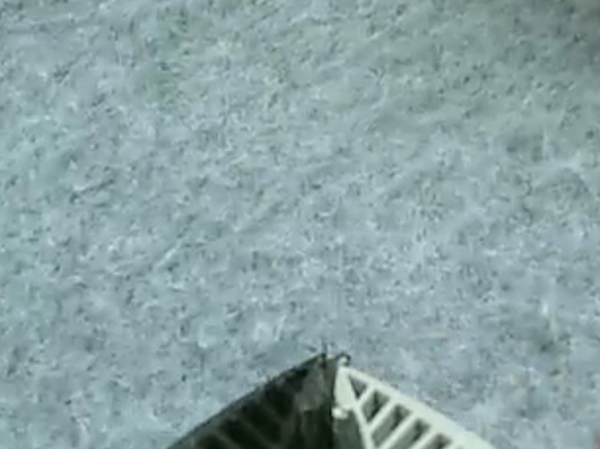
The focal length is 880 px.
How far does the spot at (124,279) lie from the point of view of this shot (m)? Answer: 0.186 meters
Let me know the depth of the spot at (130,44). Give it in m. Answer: 0.201 meters
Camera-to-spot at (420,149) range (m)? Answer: 0.170 meters
